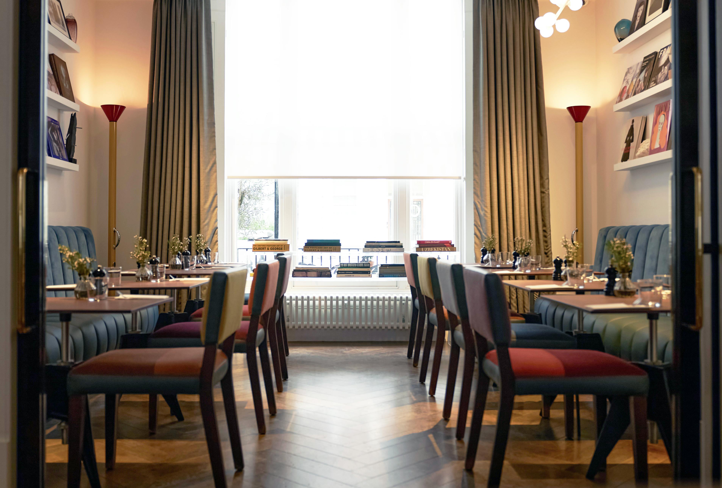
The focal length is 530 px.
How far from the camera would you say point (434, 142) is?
5488mm

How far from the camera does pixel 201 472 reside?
2.29m

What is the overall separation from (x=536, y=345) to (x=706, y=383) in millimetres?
1141

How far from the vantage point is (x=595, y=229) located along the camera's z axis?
541 centimetres

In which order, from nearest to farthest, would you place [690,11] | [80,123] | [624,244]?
[690,11] → [624,244] → [80,123]

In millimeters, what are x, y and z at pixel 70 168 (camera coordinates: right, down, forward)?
(-2513, -655, 4602)

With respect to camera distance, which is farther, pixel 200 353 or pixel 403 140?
pixel 403 140

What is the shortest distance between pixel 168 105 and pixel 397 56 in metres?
2.35

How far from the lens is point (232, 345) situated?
2324mm

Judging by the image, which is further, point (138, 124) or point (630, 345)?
point (138, 124)

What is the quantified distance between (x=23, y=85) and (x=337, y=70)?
13.7ft

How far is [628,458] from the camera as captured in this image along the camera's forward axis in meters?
2.44

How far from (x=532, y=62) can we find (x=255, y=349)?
13.3 feet

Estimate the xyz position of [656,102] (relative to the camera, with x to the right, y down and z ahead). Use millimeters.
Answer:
(2436, -1167, 4387)

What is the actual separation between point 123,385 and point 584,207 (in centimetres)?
480

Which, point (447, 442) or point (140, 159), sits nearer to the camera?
point (447, 442)

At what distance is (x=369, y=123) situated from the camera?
5477 millimetres

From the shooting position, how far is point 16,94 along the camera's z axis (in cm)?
159

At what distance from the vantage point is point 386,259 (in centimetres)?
566

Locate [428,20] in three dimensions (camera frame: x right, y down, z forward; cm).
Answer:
(70, -230, 548)

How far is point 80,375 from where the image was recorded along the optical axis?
6.45 feet

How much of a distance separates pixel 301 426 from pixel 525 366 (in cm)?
140

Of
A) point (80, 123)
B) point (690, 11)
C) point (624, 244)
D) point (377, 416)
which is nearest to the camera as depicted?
point (690, 11)
